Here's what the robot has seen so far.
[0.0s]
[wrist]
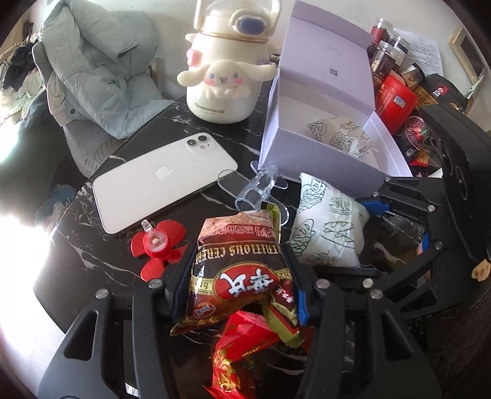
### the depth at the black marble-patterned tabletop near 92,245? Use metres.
0.127 m

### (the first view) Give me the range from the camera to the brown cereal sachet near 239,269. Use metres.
0.077 m

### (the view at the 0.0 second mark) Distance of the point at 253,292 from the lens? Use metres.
0.072 m

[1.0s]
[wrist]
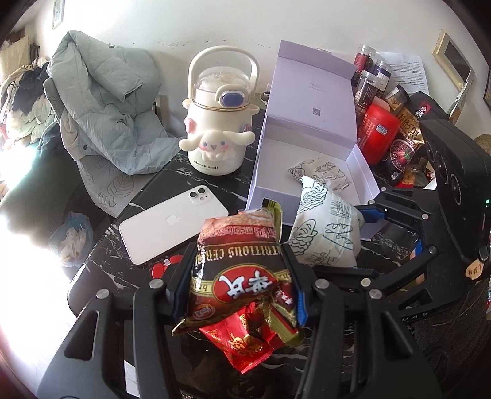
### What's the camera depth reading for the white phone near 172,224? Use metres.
0.235 m

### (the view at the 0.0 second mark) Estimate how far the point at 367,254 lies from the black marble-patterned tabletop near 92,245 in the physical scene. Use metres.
0.285 m

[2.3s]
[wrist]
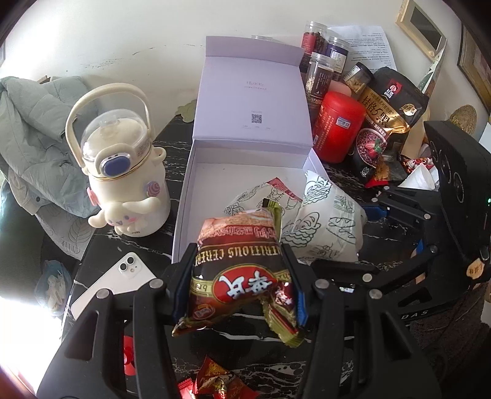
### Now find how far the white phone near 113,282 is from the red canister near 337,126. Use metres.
0.478 m

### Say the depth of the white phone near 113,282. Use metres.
0.188 m

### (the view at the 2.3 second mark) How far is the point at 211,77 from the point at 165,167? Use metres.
0.209 m

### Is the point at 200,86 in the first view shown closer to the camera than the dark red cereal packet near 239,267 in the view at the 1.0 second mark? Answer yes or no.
no

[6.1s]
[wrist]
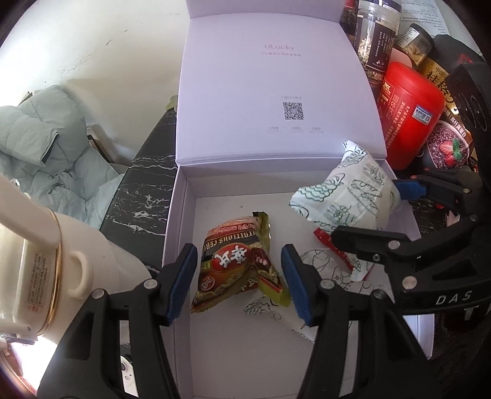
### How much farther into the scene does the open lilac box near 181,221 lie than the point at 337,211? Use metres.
0.051 m

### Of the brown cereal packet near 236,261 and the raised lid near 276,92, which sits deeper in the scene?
the raised lid

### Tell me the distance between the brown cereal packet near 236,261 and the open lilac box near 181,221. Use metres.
0.072 m

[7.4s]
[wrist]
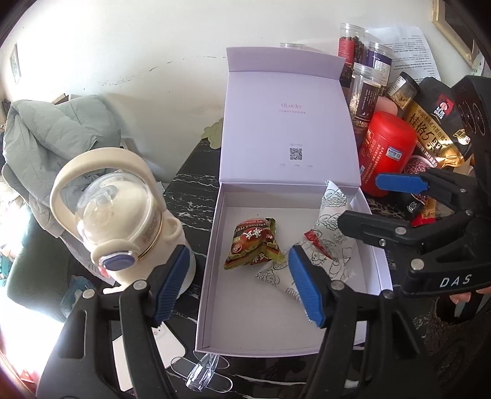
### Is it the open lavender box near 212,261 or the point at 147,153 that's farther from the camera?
the point at 147,153

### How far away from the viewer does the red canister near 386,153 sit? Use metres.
0.245 m

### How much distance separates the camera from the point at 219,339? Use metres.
0.179 m

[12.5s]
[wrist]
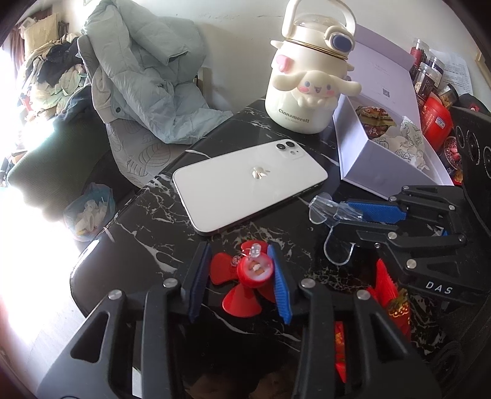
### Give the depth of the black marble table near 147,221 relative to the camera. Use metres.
0.140 m

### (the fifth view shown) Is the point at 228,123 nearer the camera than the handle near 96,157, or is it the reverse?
the handle near 96,157

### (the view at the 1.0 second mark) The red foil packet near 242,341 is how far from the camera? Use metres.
0.133 m

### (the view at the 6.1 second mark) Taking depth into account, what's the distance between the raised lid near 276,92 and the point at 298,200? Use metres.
0.116 m

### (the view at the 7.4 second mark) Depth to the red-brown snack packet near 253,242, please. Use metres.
0.208 m

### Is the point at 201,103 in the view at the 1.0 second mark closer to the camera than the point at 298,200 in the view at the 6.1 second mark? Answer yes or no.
no

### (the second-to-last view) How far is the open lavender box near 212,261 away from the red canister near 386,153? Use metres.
0.325 m

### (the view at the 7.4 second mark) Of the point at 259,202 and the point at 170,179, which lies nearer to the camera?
the point at 259,202

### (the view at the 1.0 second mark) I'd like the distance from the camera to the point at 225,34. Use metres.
0.507 m

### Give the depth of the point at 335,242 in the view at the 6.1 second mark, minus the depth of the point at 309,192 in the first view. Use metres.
-0.034 m

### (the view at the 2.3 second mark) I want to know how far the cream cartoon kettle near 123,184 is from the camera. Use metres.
0.163 m

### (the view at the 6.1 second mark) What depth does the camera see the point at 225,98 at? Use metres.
0.166 m

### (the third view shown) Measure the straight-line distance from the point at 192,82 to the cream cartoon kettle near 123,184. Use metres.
0.511 m

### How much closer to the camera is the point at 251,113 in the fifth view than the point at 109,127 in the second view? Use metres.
0.211 m

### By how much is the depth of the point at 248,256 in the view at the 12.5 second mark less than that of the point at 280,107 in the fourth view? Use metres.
0.063 m

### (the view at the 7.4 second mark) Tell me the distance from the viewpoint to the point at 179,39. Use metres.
0.371 m

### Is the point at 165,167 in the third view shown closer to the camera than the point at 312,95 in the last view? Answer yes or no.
no

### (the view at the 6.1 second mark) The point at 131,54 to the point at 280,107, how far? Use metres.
0.455 m

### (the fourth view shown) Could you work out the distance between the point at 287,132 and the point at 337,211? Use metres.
0.089 m

